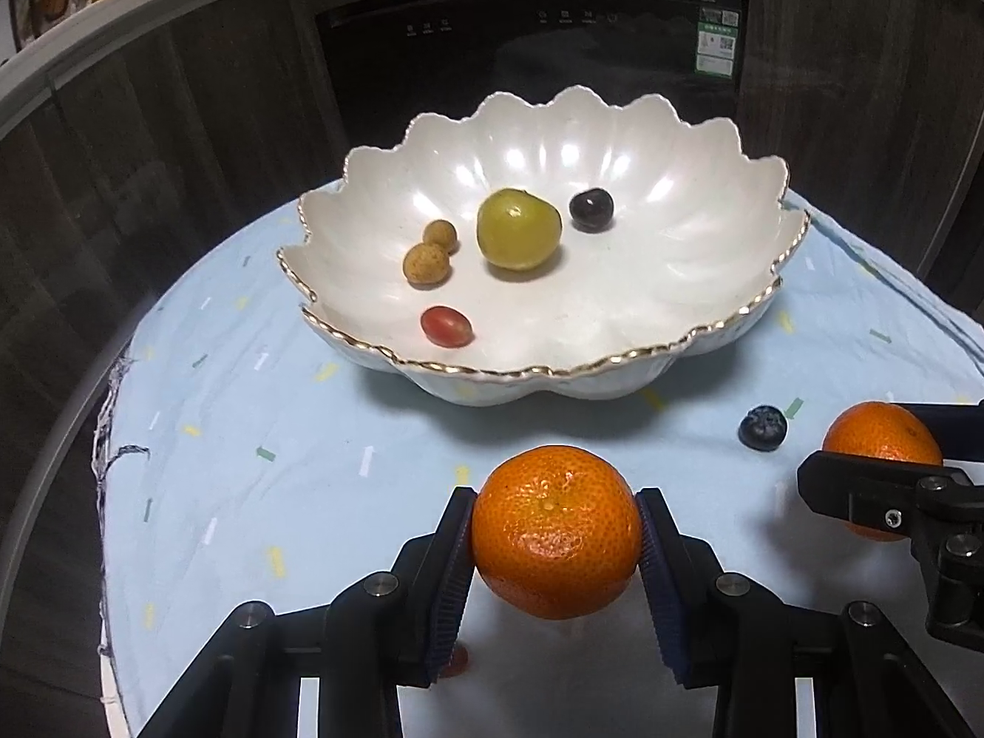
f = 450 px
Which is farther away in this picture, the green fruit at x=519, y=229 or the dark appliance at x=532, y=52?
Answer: The dark appliance.
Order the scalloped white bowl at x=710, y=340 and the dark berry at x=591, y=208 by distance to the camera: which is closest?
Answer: The scalloped white bowl is closer.
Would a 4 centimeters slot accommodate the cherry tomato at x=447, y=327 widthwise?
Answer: yep
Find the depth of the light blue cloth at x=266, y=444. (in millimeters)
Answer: I'd estimate 204 millimeters.
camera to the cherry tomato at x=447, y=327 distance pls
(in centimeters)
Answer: Somewhere near 22.0 centimeters.
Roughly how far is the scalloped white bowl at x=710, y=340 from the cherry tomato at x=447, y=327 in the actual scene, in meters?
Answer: About 0.126 meters.
